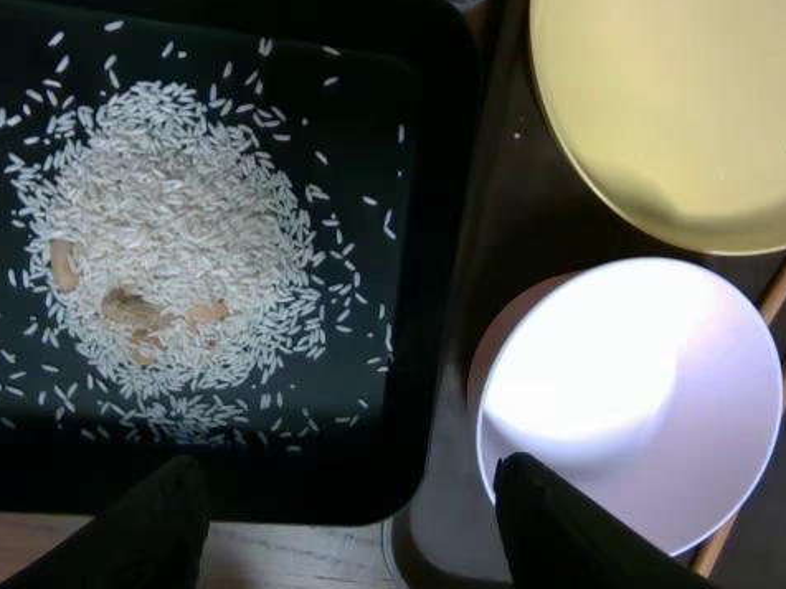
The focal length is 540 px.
What translation, sideways and vertical only, points the jaws at the round yellow plate at column 704, row 88? No need to be exact.
Right by 0.15 m and up by 0.05 m
Operator question: is the white bowl at column 628, row 380 to the gripper's left in this view? Write 1 for yes and 0 for no.
0
How far away does the round yellow plate at column 704, row 88 sit from the point where this was shot? No need to be exact.
~0.23 m
How far does the TCP still need to travel forward to reach the level of the white bowl at column 628, row 380? No need to be exact.
~0.13 m
